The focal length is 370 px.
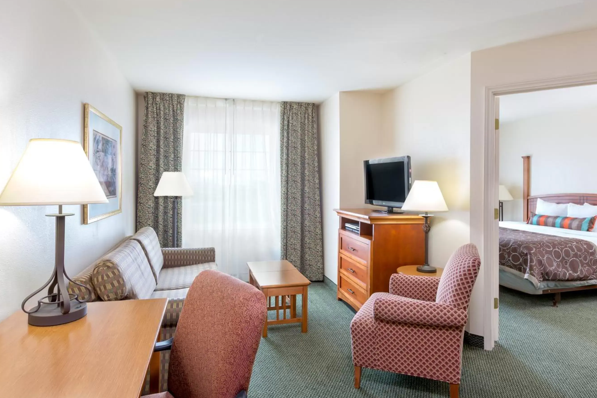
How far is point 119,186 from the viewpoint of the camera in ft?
11.5

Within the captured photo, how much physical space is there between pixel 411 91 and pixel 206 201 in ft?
9.18

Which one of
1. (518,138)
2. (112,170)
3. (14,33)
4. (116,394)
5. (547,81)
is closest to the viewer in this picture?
(116,394)

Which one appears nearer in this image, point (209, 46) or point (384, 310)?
point (384, 310)

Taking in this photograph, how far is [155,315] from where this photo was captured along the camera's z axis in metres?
1.59

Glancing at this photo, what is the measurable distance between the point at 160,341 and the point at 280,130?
330 cm

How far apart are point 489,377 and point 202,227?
352 centimetres

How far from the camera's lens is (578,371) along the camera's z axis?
8.26 ft

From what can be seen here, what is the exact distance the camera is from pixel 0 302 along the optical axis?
59.3 inches

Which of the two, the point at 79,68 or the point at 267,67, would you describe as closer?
the point at 79,68

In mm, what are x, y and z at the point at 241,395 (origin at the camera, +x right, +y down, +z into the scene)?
(-170, 586, 1102)

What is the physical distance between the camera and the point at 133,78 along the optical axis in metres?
3.85

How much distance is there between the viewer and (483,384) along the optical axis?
2350 millimetres

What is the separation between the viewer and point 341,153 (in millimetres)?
4291

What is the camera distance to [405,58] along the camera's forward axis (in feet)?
10.3

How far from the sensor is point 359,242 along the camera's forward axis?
3524 millimetres

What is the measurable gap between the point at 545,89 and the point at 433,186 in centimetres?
107

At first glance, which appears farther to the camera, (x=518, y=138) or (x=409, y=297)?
(x=518, y=138)

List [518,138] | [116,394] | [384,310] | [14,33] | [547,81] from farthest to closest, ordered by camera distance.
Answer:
[518,138], [547,81], [384,310], [14,33], [116,394]

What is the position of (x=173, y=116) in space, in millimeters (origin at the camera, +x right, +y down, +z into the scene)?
(-1546, -1022, 4578)

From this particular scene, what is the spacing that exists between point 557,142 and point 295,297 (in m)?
5.04

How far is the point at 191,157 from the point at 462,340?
3.71 m

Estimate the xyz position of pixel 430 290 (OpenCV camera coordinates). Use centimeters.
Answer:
(95, 66, 260)
